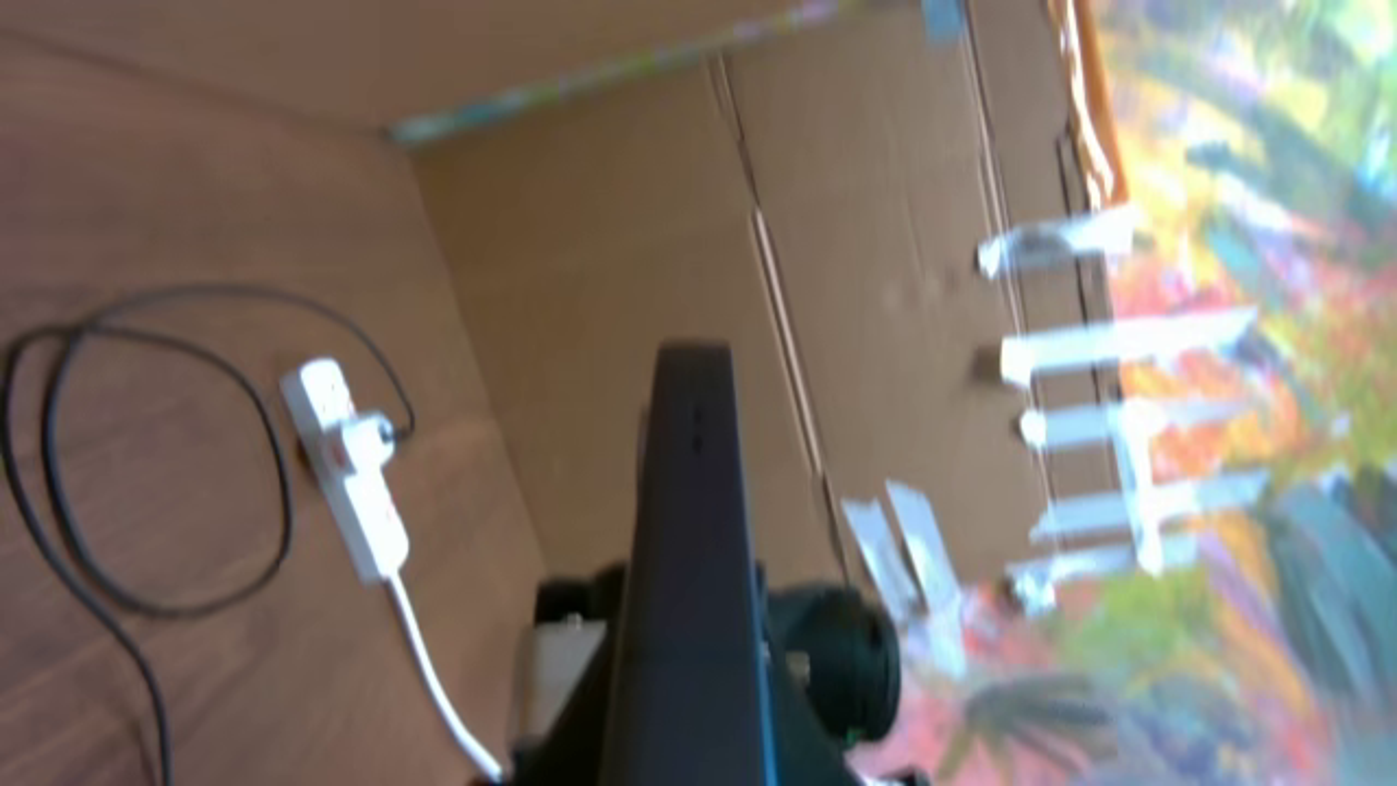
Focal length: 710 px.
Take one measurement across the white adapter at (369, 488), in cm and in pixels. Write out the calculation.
Real size ≈ 21.1 cm
Endpoints: (316, 362), (402, 565)
Size in pixels = √((402 - 316)² + (565 - 362)²) = 220 px
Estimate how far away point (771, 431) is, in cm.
100.4
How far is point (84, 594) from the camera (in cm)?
41.5
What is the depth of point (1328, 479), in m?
0.964
